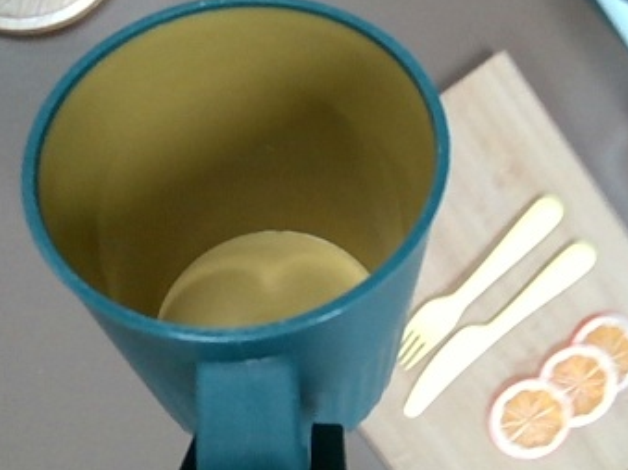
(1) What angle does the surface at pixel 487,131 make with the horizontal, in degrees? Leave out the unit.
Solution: 1
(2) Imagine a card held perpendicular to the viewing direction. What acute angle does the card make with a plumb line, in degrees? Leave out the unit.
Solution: 80
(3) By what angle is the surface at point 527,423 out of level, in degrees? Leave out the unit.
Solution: 5
